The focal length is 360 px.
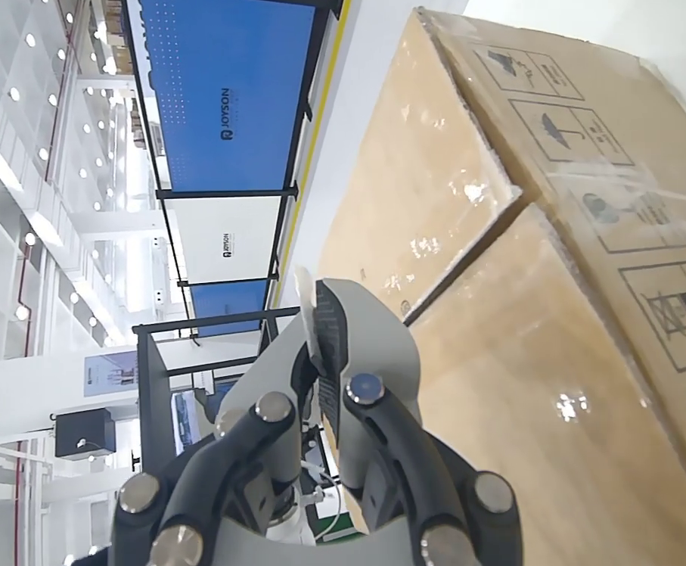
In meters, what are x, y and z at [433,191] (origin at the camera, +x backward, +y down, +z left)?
(-0.175, -0.041, -0.042)

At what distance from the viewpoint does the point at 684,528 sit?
0.10 m

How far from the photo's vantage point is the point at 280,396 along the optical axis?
84mm

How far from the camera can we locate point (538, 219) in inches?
5.01

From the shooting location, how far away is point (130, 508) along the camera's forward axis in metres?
0.07

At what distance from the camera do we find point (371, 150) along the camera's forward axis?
0.757 feet

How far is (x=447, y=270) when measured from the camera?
172 mm

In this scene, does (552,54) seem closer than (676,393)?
No

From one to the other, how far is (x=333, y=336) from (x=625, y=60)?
251 mm

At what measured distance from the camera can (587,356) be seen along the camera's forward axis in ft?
0.38

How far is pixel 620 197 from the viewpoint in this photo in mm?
138

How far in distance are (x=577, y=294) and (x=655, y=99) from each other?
0.16 meters

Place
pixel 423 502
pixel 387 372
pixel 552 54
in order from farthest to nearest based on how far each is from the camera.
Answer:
pixel 552 54 → pixel 387 372 → pixel 423 502

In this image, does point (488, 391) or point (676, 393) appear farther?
point (488, 391)

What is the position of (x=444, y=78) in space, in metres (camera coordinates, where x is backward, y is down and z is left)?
(-0.159, -0.087, -0.044)

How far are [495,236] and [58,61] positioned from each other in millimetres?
7218

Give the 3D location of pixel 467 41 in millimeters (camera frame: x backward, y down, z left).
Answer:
(-169, -111, -58)

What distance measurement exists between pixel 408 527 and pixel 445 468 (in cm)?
1.3

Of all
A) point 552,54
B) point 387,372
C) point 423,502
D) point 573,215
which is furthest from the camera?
point 552,54

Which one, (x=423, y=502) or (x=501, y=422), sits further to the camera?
(x=501, y=422)

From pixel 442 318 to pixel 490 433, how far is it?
0.06 metres

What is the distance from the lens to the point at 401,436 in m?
0.07

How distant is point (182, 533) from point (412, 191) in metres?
0.17
